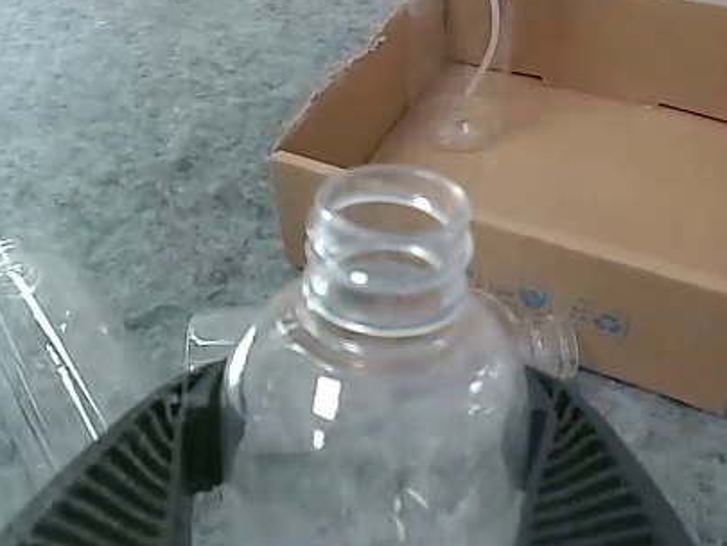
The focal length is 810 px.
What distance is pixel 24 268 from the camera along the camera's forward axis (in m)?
0.315

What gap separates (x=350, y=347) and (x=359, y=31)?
0.338 meters

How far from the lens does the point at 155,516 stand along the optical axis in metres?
0.095

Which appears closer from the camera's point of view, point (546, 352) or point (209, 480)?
point (209, 480)

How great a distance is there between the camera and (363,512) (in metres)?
0.114

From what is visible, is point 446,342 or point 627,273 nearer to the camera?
point 446,342

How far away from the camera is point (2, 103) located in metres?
0.389

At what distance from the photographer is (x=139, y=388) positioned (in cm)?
27.6

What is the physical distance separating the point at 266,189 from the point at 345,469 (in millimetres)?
242

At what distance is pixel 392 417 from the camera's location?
0.111 meters

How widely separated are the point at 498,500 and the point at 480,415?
0.013 meters

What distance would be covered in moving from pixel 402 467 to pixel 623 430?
0.555 ft

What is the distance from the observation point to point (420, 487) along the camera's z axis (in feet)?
0.372

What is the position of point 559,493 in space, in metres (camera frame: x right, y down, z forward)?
(0.023, 0.026, 0.099)

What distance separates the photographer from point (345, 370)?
112 millimetres

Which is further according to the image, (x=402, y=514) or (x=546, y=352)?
(x=546, y=352)

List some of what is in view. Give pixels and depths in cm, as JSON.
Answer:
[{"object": "held bottle", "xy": [376, 457], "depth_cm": 11.1}]

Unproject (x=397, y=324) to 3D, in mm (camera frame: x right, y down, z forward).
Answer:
(5, 7, 111)
